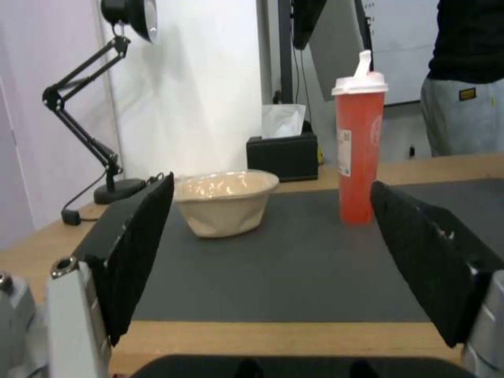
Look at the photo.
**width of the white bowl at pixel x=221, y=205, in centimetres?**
15.5 cm

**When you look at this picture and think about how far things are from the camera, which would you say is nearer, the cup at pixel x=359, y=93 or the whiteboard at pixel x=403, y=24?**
the cup

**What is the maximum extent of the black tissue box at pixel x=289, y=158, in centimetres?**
19.6 cm

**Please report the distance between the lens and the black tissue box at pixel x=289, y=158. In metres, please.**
0.715 m

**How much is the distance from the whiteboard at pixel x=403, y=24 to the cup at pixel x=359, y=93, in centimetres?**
266.4 cm

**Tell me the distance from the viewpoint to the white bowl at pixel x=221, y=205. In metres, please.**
0.427 m

